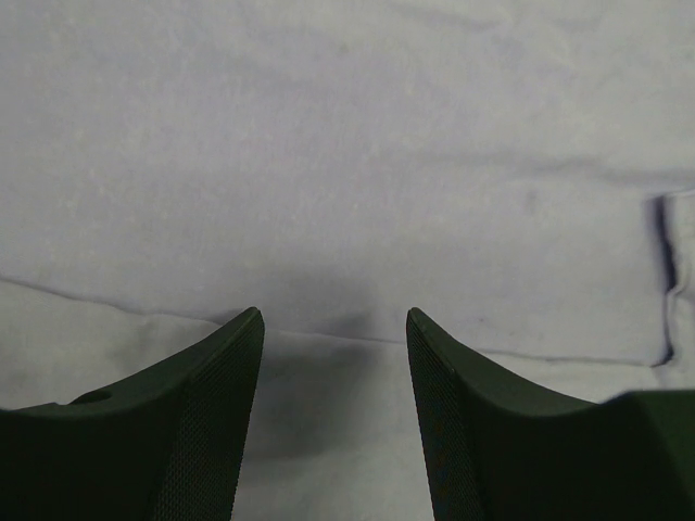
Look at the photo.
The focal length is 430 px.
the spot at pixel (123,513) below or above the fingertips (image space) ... Below.
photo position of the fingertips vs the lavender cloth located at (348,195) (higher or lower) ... Lower.
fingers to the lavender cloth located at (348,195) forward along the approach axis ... 4.7 centimeters.
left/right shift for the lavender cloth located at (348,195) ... 0.6 centimeters right.
